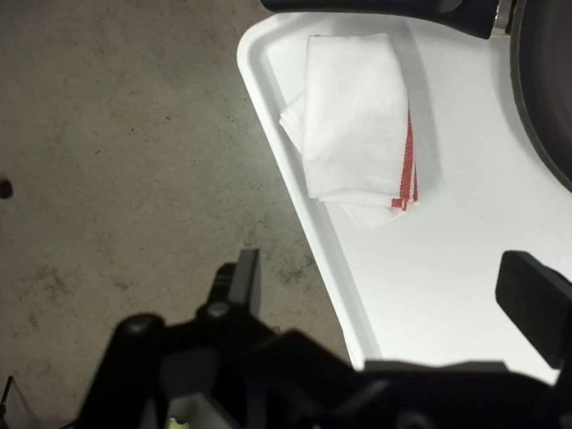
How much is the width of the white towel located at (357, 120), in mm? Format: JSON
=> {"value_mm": 118}
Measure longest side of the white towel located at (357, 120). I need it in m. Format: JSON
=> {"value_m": 0.177}
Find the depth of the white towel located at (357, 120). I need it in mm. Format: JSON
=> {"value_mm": 375}
